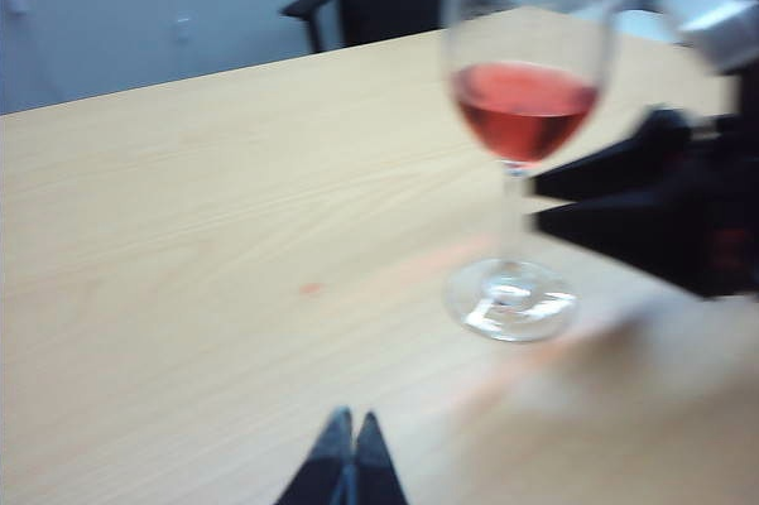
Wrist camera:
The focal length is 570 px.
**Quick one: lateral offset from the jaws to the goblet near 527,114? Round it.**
The off-center distance of the goblet near 527,114 from the gripper centerline is 2 in to the right.

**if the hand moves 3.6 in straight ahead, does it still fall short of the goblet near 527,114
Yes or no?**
Yes.

